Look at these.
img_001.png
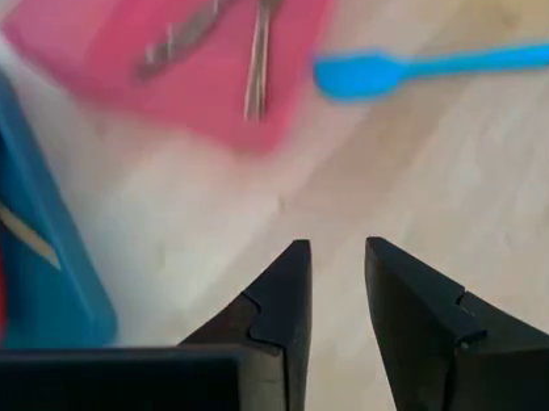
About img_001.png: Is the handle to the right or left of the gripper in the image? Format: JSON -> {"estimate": "right"}
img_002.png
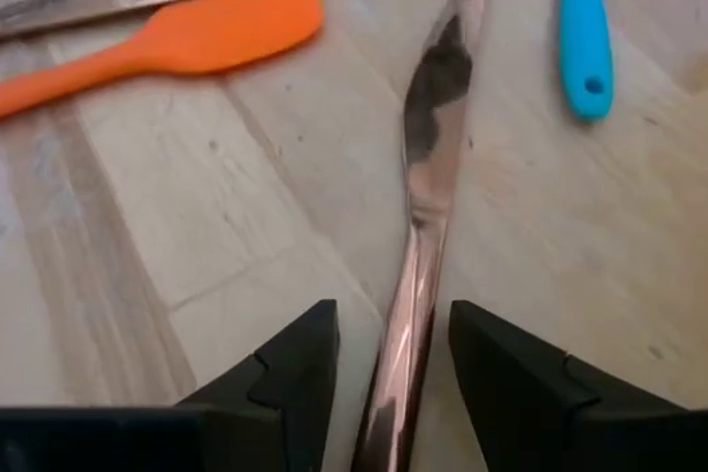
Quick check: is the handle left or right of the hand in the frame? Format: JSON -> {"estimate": "right"}
